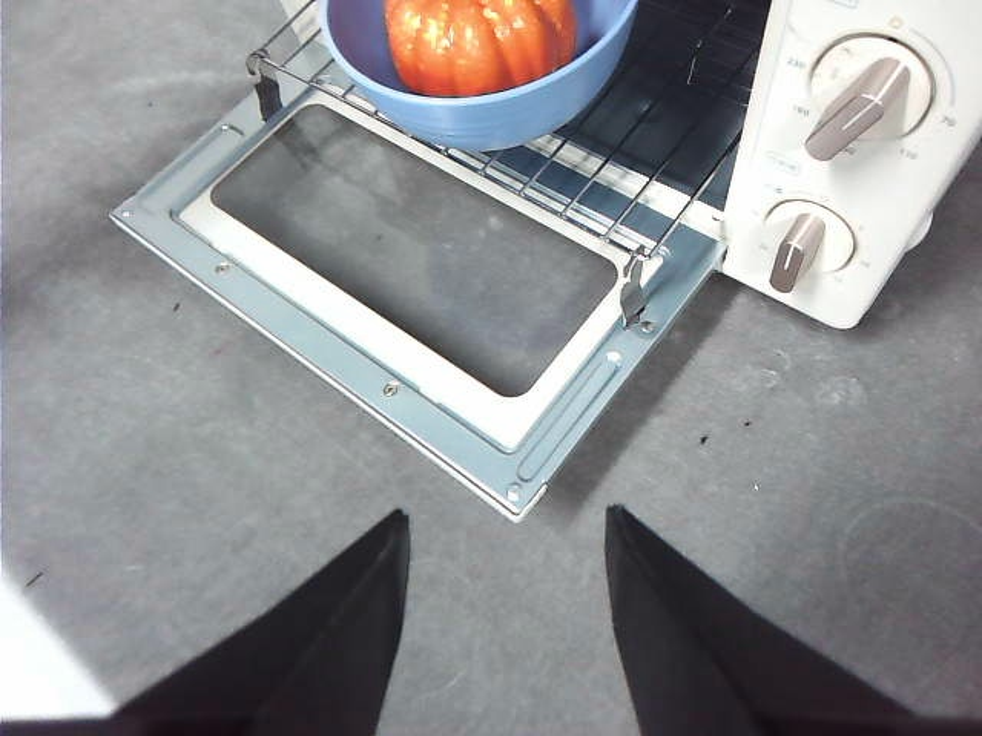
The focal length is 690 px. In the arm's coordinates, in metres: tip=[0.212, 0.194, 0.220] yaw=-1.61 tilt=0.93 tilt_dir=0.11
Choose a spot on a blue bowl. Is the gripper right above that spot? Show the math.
Blue bowl: at (507, 118)
Going straight down, the gripper lands at: (587, 679)
Error right in the picture ≈ -0.012 m
Error up in the picture ≈ 0.188 m
Picture right, in the arm's axes = (cos(yaw), sin(yaw)) = (cos(-1.61), sin(-1.61)) = (-0.039, -0.999)
Picture up, in the arm's axes = (-sin(yaw), cos(yaw)) = (0.999, -0.039)
Move = error right × picture right + error up × picture up = -0.012 × (-0.039, -0.999) + 0.188 × (0.999, -0.039) = (0.188, 0.005) m
Target = tip + move = (0.212, 0.194) + (0.188, 0.005) = (0.400, 0.199) m
Distance to move = √(0.188² + 0.005²) = 0.188 m
Lined up (within 0.02 m)? 0.188 ≥ 0.02, so no
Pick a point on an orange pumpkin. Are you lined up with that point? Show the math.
Orange pumpkin: at (454, 46)
Going straight down, the gripper lands at: (587, 679)
Error right in the picture ≈ -0.031 m
Error up in the picture ≈ 0.216 m
Picture right, in the arm's axes = (cos(yaw), sin(yaw)) = (cos(-1.61), sin(-1.61)) = (-0.039, -0.999)
Picture up, in the arm's axes = (-sin(yaw), cos(yaw)) = (0.999, -0.039)
Move = error right × picture right + error up × picture up = -0.031 × (-0.039, -0.999) + 0.216 × (0.999, -0.039) = (0.217, 0.023) m
Target = tip + move = (0.212, 0.194) + (0.217, 0.023) = (0.429, 0.217) m
Distance to move = √(0.217² + 0.023²) = 0.218 m
Lined up (within 0.02 m)? 0.218 ≥ 0.02, so no
